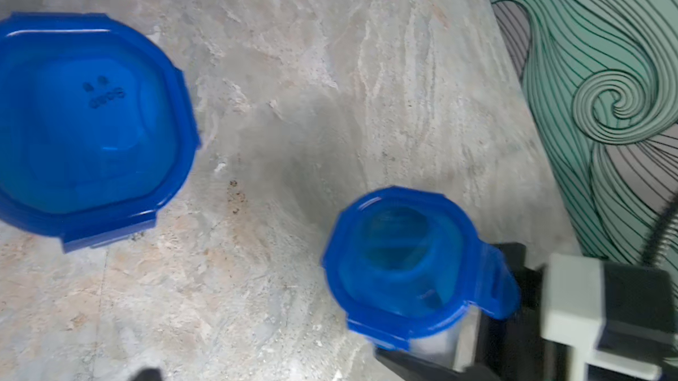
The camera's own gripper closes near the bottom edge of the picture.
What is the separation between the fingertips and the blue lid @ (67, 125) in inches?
4.8 inches
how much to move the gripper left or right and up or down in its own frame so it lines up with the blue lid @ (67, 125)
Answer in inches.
left: 3.6 inches, then up: 1.4 inches
